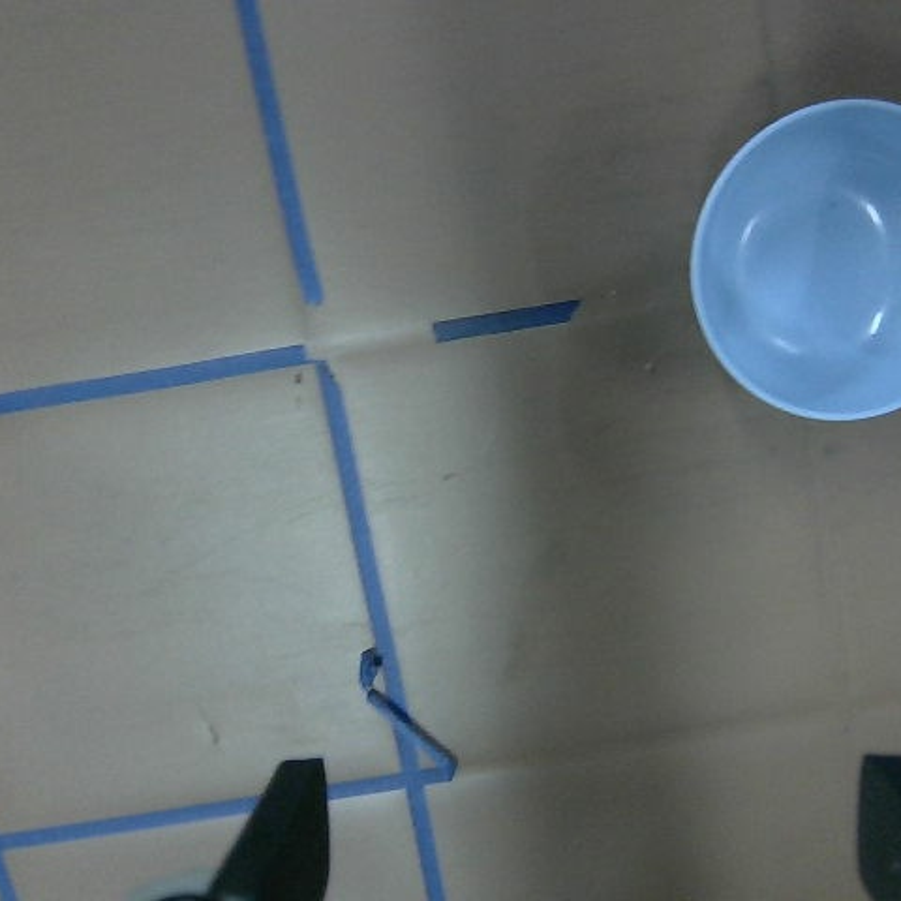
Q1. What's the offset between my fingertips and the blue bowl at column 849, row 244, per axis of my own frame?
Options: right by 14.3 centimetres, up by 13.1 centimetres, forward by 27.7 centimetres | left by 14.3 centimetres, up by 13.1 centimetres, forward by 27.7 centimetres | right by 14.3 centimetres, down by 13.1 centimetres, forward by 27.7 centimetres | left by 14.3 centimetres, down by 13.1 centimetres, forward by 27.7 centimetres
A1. right by 14.3 centimetres, up by 13.1 centimetres, forward by 27.7 centimetres

